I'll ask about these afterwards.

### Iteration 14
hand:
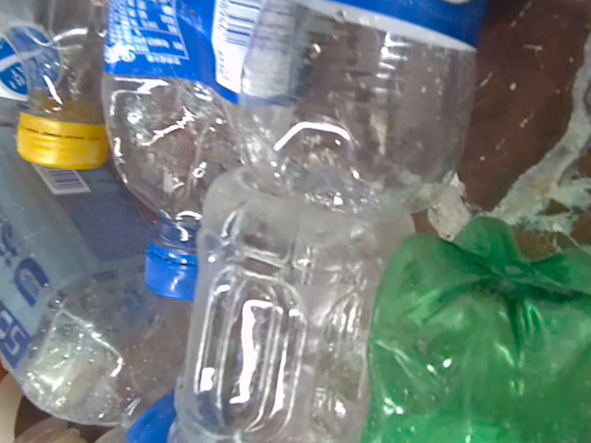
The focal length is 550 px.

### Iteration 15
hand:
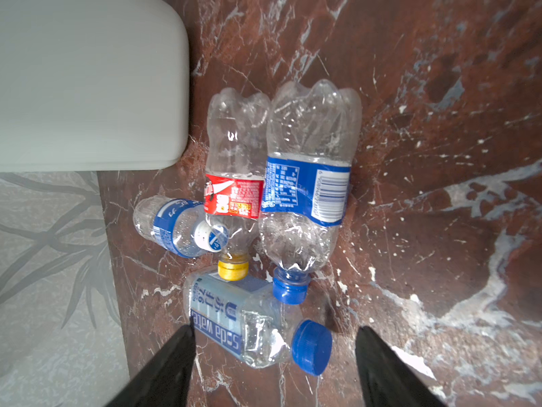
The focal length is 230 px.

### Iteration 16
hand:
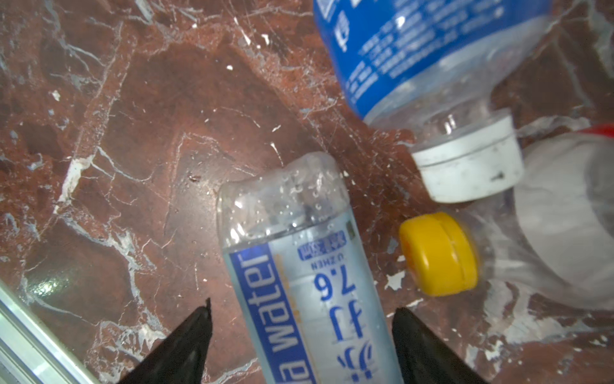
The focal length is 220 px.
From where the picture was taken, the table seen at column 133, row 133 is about 5.5 in away.
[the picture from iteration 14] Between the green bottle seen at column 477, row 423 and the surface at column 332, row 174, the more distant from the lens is the surface at column 332, row 174.
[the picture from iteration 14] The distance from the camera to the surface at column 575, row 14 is 5.5 in.
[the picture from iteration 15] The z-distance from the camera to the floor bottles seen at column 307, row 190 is 6.1 in.
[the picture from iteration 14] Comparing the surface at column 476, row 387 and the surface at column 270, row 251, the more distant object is the surface at column 270, row 251.
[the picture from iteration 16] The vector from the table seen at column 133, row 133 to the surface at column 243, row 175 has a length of 3.1 in.
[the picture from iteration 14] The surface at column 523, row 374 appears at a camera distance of 4.3 in.
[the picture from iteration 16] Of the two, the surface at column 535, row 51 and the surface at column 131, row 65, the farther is the surface at column 131, row 65.
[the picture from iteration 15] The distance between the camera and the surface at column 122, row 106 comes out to 9.8 in.
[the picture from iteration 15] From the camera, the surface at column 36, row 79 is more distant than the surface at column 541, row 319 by 3.1 in.
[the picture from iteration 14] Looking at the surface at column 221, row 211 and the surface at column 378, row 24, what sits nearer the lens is the surface at column 378, row 24.
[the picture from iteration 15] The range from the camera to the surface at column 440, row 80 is 5.5 in.
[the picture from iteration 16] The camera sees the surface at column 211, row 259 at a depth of 5.6 in.
